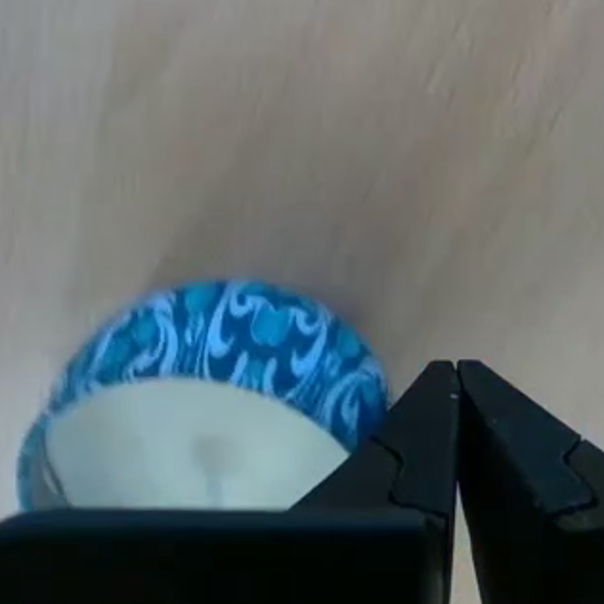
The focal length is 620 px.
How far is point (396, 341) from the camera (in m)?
0.123
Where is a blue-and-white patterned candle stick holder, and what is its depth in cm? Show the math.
Pixel: (237, 356)
Endpoints: (51, 395), (384, 392)
Span in the image = sqrt((384 - 51)^2 + (395 - 392)^2) = 333 px
Real span ≈ 5.1 cm
Distance = focal length * real span / span in the image = 620 * 5.1 / 333 = 9.5 cm
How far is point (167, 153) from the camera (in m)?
0.108
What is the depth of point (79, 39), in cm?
10.0
